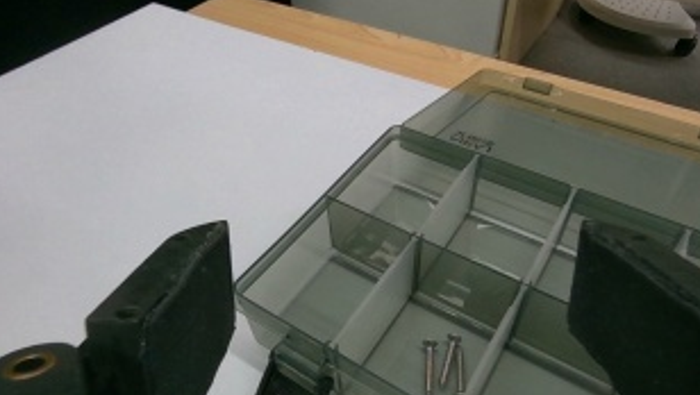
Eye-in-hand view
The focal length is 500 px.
**Question:** depth of point [185, 19]
In inches, please. Roughly is fine. Tell me briefly.
**Answer:** It's roughly 19 inches from the lens.

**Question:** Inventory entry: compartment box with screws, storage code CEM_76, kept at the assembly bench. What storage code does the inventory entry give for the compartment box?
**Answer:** CEM_76

**Question:** ok so point [128, 119] and point [289, 355], which one is further away from the camera in this shot
Tell me briefly.
**Answer:** Point [128, 119] is further away.

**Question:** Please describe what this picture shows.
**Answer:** The picture shows an open, translucent compartment box with a few screws in one section, resting on white paper on a wooden surface between two dark gripper fingers.

**Question:** How far is point [655, 150] from the latch at [289, 384], in inches? Roughly is fine. Tell me briefly.
**Answer:** Approximately 10 inches.

**Question:** Compute the depth of the latch at [289, 384] in camera coordinates. In inches, please. Roughly is fine. Tell me briefly.
**Answer:** That's 7 inches.

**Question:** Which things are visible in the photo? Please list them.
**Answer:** A translucent compartment box, a few metal screws, white paper, a wooden surface and two dark gripper fingers are visible.

